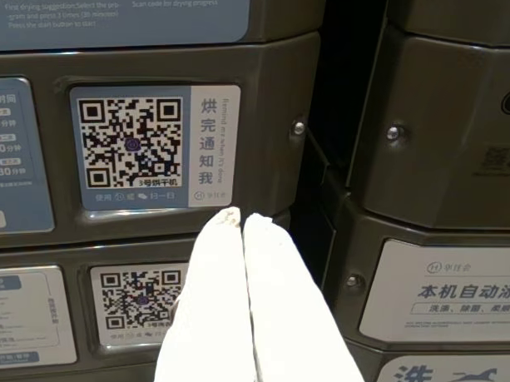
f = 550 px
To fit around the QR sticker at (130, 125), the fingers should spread 63 mm.
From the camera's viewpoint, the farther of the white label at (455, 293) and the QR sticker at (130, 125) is the white label.
